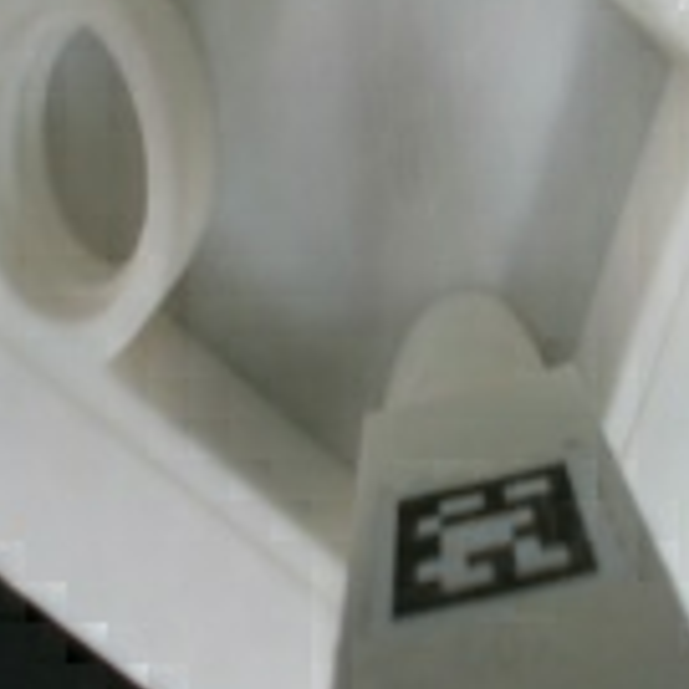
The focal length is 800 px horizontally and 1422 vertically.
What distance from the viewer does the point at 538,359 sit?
14.0 cm

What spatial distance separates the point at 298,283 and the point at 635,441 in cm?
6.2

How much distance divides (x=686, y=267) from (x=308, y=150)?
0.065 metres

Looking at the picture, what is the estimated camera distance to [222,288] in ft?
0.491

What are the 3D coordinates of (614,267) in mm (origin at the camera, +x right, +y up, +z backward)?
(47, 8, -137)

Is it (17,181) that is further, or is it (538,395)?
(17,181)

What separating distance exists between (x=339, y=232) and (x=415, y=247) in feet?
0.045

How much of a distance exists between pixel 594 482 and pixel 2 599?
12.3 centimetres

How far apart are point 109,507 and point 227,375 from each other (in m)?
0.028

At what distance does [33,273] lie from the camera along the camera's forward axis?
13.0 centimetres

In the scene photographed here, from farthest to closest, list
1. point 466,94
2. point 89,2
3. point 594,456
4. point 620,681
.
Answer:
point 466,94, point 89,2, point 594,456, point 620,681

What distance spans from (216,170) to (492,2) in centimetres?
5.1

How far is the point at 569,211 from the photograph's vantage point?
14.2 centimetres

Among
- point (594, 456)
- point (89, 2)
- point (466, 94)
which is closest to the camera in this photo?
point (594, 456)

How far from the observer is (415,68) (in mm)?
141

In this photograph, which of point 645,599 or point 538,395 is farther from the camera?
point 538,395

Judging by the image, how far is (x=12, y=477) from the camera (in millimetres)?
128

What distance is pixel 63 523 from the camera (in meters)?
0.129

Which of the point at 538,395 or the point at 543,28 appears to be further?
the point at 543,28

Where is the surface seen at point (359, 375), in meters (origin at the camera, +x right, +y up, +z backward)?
(0.003, -0.003, -0.150)

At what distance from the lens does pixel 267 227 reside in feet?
0.484

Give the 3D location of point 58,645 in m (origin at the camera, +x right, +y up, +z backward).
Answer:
(-0.055, -0.033, -0.163)

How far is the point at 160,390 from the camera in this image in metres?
0.132
